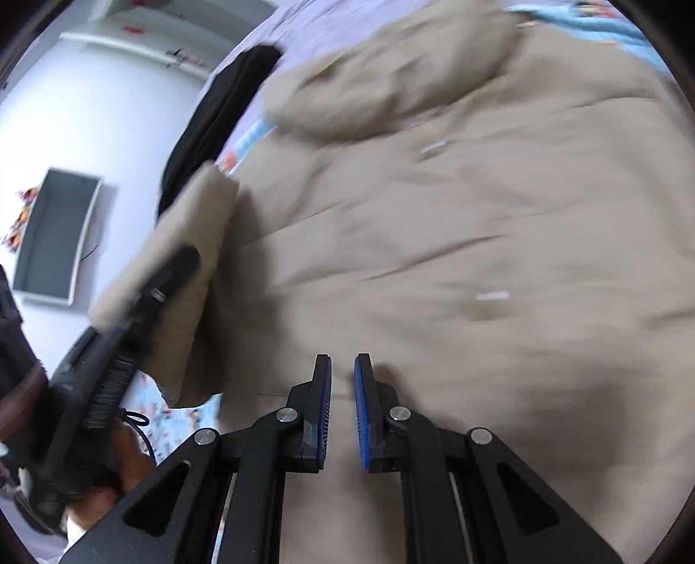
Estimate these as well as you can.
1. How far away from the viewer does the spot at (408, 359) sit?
122 millimeters from the camera.
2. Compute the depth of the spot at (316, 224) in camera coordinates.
Roughly 177 millimeters.
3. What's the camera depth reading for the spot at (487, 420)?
Close to 88 millimeters.
